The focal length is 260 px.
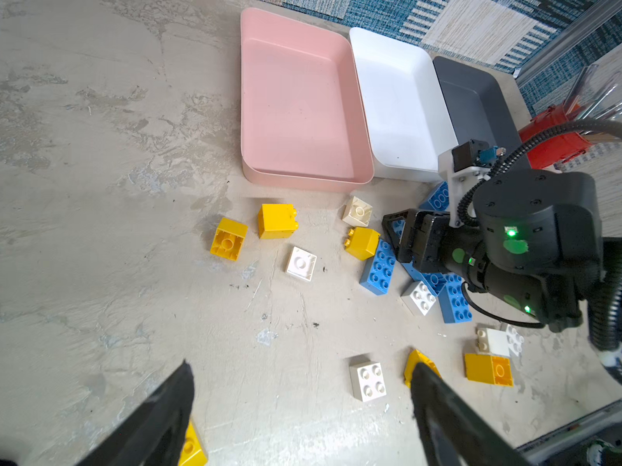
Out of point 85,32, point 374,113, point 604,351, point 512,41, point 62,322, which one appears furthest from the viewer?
point 512,41

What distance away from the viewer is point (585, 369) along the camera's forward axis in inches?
18.28

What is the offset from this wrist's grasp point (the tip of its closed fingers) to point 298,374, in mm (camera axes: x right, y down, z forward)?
(-11, 99, 199)

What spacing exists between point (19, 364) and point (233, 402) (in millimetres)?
184

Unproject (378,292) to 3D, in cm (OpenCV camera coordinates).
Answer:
(8.9, 7.4, 35.3)

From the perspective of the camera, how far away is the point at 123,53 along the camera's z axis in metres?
0.33

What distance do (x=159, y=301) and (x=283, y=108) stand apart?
299 millimetres

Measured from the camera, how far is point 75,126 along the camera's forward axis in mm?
285

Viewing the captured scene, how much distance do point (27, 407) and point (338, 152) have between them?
0.42 metres

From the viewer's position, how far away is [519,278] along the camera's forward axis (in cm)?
23.6

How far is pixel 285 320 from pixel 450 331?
246 millimetres

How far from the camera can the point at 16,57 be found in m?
0.28

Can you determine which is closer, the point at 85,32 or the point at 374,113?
the point at 85,32

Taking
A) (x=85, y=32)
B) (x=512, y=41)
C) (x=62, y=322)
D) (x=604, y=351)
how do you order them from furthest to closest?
(x=512, y=41) → (x=85, y=32) → (x=62, y=322) → (x=604, y=351)

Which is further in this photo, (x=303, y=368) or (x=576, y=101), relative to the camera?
(x=576, y=101)

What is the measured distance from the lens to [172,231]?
0.953ft

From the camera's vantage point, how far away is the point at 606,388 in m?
0.47

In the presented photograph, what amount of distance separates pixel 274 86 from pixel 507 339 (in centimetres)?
50.6

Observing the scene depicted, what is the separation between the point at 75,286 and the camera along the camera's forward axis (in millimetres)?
245

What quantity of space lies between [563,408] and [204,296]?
0.55 m

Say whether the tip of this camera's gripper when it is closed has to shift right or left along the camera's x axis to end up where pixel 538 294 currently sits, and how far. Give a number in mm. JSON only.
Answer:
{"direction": "right", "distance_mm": 191}

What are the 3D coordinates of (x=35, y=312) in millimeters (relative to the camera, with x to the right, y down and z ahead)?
(-248, 67, 229)

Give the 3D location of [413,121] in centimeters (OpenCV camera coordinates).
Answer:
(19.4, -20.0, 49.9)

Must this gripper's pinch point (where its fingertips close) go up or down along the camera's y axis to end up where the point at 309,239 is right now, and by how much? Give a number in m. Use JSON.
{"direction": "up", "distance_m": 0.040}

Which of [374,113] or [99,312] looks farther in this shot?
[374,113]

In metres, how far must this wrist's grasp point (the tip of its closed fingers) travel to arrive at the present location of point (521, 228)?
0.19

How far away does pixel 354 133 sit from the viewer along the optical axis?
0.41 meters
